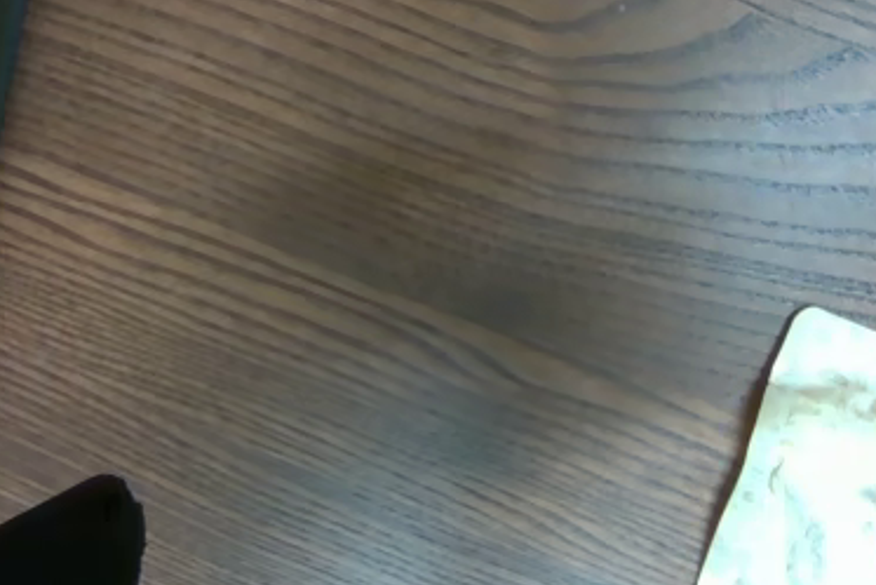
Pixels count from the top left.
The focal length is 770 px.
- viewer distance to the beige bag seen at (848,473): 0.243 metres
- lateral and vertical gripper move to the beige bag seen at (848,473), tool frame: right by 0.101 metres, down by 0.099 metres
